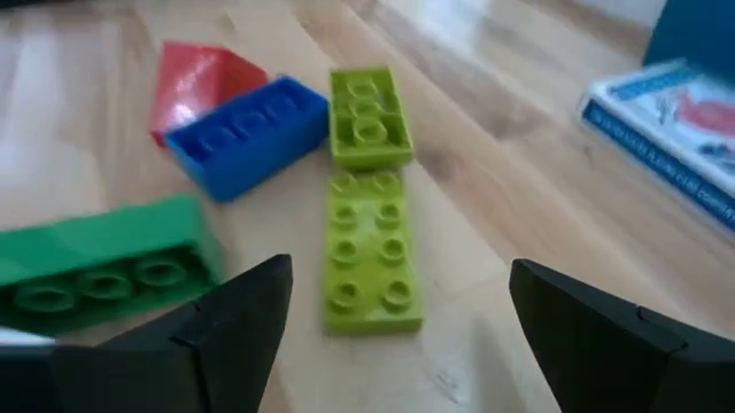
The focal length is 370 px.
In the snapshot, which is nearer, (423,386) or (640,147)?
(423,386)

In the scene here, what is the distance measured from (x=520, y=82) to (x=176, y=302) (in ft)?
0.691

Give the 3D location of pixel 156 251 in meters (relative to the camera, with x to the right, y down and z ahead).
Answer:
(-0.063, 0.013, 0.111)

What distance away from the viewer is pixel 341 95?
0.179m

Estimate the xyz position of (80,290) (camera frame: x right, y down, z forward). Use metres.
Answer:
(-0.086, 0.025, 0.111)

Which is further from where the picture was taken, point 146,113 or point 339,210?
point 146,113

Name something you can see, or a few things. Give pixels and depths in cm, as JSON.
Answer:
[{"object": "card deck", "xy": [678, 115], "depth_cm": 16.9}, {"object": "green brick", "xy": [103, 264], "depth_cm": 11.0}]

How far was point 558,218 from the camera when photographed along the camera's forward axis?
0.154m

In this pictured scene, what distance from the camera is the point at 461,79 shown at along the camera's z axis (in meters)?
0.222

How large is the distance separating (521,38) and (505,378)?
0.229 metres

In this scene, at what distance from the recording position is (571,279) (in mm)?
90

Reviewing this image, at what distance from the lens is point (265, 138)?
0.154 m

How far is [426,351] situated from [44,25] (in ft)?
1.113

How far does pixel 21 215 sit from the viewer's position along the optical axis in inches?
6.12

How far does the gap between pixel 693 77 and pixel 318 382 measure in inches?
8.98

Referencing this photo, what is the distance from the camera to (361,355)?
0.388 feet

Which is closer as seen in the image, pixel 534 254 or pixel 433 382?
pixel 433 382

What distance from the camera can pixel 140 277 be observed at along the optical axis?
0.114 metres
